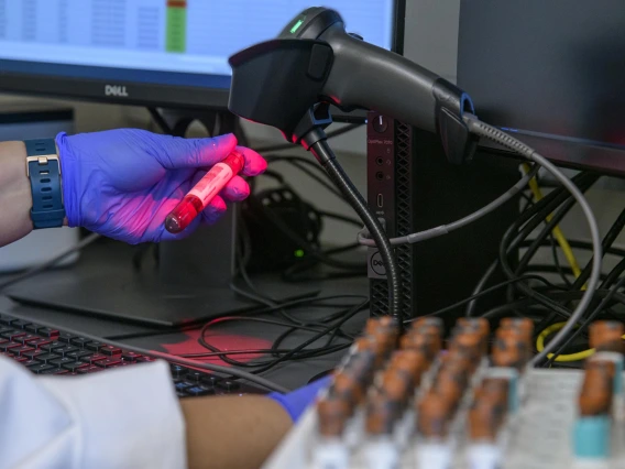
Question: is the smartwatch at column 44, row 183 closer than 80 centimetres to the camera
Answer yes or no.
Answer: no

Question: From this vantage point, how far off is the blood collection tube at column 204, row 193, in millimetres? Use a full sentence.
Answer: Seen from the camera, the blood collection tube at column 204, row 193 lies at a depth of 1107 millimetres.

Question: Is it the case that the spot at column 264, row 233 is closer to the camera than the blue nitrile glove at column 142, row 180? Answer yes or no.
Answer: no

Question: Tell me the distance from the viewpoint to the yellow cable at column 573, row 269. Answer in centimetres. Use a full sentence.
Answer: In this image, the depth of the yellow cable at column 573, row 269 is roughly 120.6 centimetres.

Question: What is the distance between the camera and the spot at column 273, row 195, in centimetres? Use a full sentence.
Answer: Relative to the camera, the spot at column 273, row 195 sits at a depth of 144.4 centimetres.

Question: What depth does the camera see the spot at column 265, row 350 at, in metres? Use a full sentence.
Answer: The spot at column 265, row 350 appears at a camera distance of 1.102 metres.

